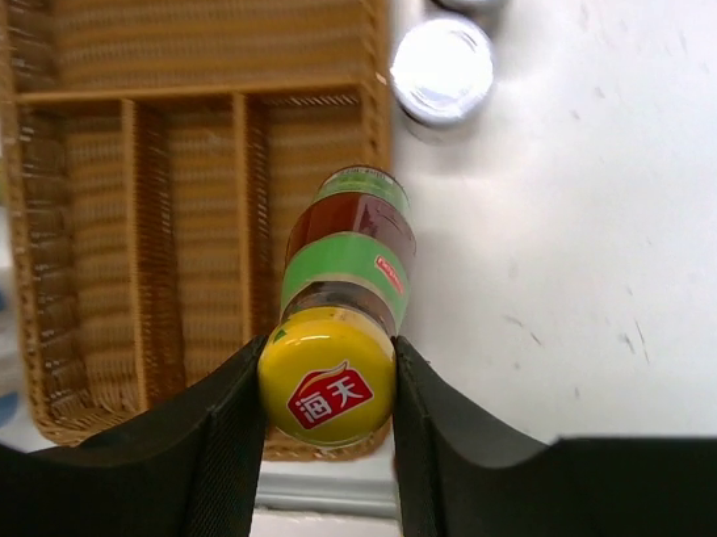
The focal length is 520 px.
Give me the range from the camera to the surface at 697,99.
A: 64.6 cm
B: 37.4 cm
B
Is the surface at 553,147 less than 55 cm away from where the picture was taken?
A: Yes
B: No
A
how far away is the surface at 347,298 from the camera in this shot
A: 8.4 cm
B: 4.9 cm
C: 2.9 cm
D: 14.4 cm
D
